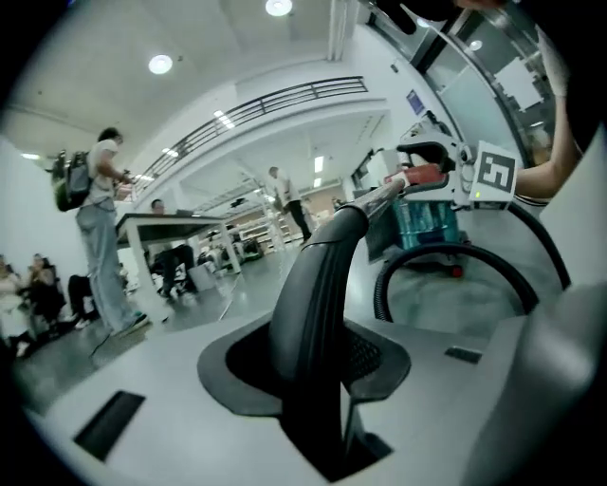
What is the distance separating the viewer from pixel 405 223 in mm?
512

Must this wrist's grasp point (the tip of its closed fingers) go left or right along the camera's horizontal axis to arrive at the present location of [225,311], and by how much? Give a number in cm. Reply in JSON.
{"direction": "left", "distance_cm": 42.1}

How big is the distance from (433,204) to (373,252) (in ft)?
1.169

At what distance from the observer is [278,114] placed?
2357 mm

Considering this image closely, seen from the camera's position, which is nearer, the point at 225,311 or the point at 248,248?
the point at 225,311

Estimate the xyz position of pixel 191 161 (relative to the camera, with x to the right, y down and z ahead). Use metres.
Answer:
(-2.621, -1.872, 2.632)

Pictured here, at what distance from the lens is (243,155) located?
294.6 cm

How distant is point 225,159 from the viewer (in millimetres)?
2838

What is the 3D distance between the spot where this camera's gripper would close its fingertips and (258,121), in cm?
352.1

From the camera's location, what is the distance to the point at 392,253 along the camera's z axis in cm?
61.7

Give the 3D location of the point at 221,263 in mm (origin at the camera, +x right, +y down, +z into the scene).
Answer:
(-1509, 418, 2461)

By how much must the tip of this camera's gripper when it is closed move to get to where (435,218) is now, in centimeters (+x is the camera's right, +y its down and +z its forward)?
(48.3, -13.5, 30.3)

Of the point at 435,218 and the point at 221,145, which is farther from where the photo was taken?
the point at 221,145

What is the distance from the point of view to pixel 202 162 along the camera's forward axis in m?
2.667

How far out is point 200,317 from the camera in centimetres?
65.2

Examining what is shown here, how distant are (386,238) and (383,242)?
2.5 centimetres

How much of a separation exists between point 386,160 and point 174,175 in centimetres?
526.2

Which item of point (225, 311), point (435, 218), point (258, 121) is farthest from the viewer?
point (258, 121)

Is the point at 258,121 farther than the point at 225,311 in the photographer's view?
Yes

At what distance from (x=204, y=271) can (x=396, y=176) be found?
1.720 metres

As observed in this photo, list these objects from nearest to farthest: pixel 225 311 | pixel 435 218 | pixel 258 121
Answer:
pixel 435 218 → pixel 225 311 → pixel 258 121

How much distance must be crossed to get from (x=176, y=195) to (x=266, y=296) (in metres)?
3.867

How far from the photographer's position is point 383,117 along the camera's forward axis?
258.8 centimetres

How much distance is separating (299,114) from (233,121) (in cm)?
165.6

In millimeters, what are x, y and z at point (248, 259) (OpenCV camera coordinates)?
(-1041, 356, 2642)

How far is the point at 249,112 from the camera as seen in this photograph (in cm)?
266.8
